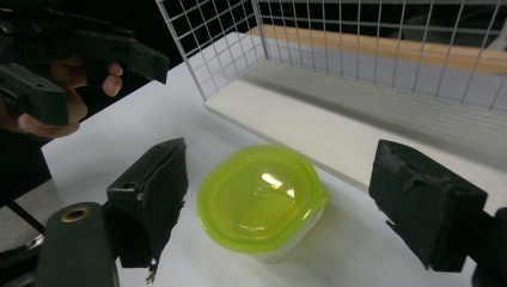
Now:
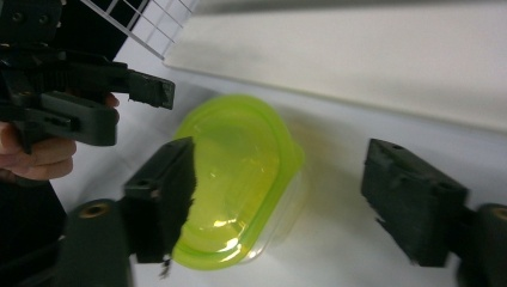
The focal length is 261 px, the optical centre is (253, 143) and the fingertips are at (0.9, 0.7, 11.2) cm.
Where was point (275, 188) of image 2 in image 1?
[300, 218]
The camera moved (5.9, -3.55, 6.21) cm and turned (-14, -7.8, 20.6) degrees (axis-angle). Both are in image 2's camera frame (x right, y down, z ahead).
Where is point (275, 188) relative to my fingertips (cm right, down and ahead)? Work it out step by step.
Match in image 1: (300, 218)
Lens distortion: small
With the camera's turn undone = (300, 218) rotated by (14, 7.8, -20.6) degrees = (348, 127)
Shift in x = 348 - 275 = 73 px
Pixels from centre = 348 - 253 = 95 px
Depth = (focal length × move right - pixels from centre × move ahead) / shift = (261 × 5.9 - 95 × 6.21) / 73 = (1539.9 - 589.95) / 73 = 949.95 / 73 = 13.0 cm
Right of the camera = (x - centre x) × depth / focal length = (275 - 253) × 13.0 / 261 = 1.1 cm
Down from the camera = (y - centre y) × depth / focal length = (188 - 143) × 13.0 / 261 = 2.2 cm
From the fingertips = (right, down, depth) - fingertips = (1.1, 2.2, 13.0) - (0.9, 0.7, 11.2) = (0.2, 1.5, 1.8) cm
Is that point where the fingertips would close? no
